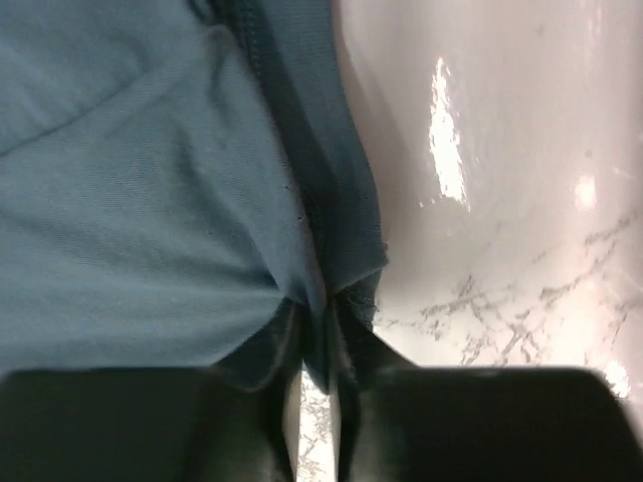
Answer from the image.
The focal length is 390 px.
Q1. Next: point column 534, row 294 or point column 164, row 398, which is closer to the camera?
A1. point column 164, row 398

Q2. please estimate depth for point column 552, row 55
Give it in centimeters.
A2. 10.4

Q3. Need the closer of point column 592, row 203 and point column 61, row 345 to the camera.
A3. point column 592, row 203

